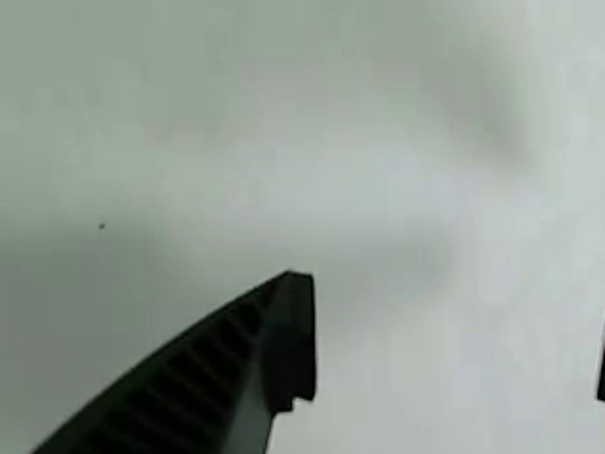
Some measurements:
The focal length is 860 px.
- distance the point at (220, 344) and the point at (60, 407)
(in centimeters)
- ~6.7 cm
- distance the point at (579, 33) and the point at (558, 371)
(in centimeters)
- ~6.1 cm
- distance the point at (0, 170) and the point at (518, 256)
(in centimeters)
- ~9.5 cm
- Roughly how much farther back than the point at (220, 344) is the point at (518, 256)? (in centimeters)
- About 3.4 cm.
- Guess how far the point at (558, 371) is from the lens. (in centimeters)
- It's about 15.7 cm away.
- Identify whichever of the point at (60, 407) and the point at (579, 33) lies farther from the camera.
- The more distant is the point at (60, 407).
- Can you tell how far the point at (0, 170) is from the camera? (in centimeters)
- About 16.0 cm from the camera.
- Distance of the point at (554, 279) from the lens? (in centimeters)
- 15.2 cm.
